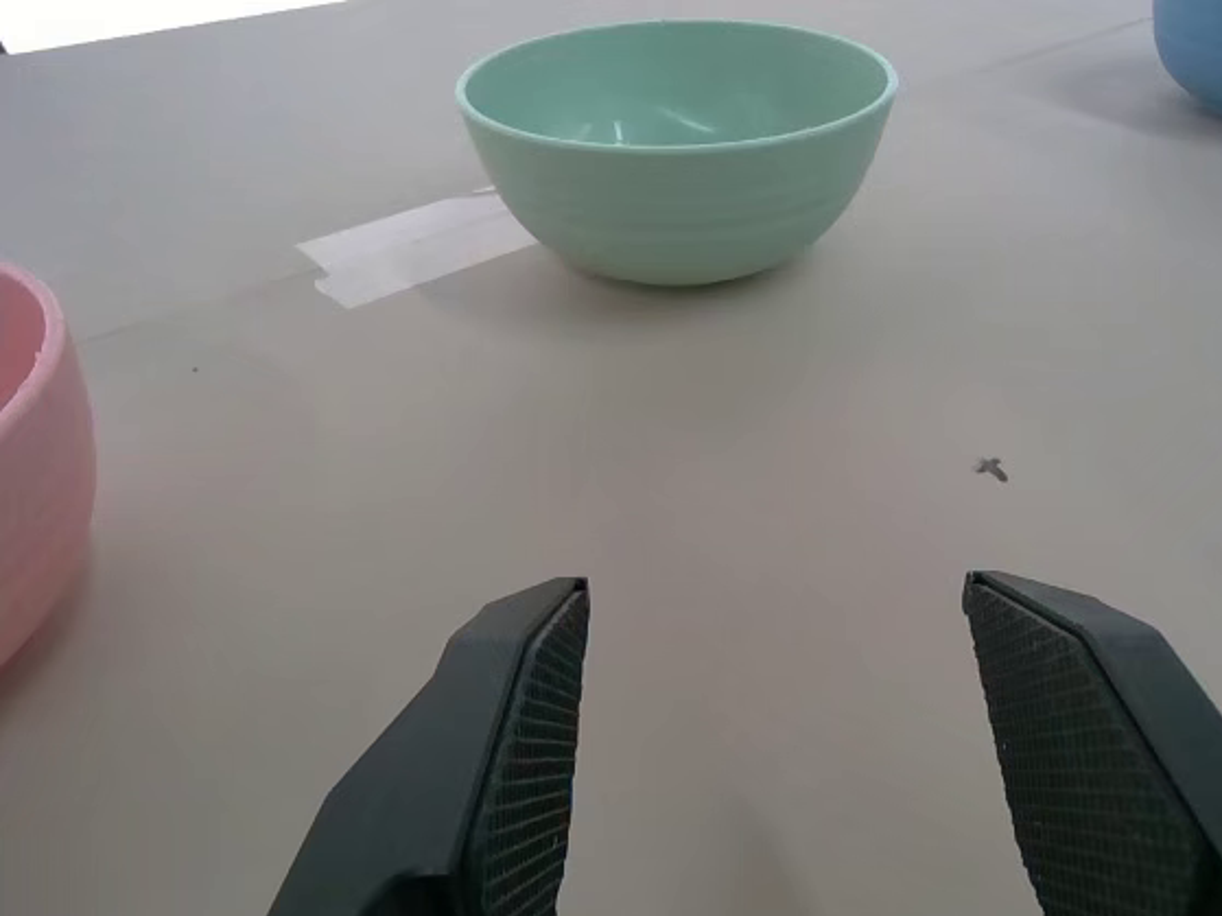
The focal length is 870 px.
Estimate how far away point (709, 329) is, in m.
0.268
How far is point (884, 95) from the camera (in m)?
0.252
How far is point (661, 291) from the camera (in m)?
0.287
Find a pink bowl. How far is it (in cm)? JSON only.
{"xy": [33, 479], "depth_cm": 14.9}
